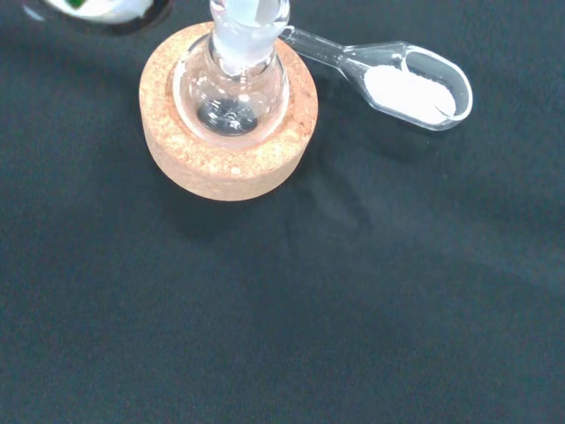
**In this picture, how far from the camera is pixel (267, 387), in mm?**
226 millimetres

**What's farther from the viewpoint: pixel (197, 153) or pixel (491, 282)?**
Pixel (491, 282)

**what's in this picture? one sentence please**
a clear glass flask sits on a round cork ring next to a glass scoop of white powder on a dark surface, with part of another shiny object at the top left edge.

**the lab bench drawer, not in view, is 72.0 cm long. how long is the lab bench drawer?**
72.0 cm

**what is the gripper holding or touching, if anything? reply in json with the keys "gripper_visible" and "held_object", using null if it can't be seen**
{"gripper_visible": false, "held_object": null}

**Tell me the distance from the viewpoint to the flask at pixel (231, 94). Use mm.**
220 millimetres

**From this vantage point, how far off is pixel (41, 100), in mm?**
249 millimetres

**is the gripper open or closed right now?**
can't tell, no gripper fingers are clearly visible in the photo.

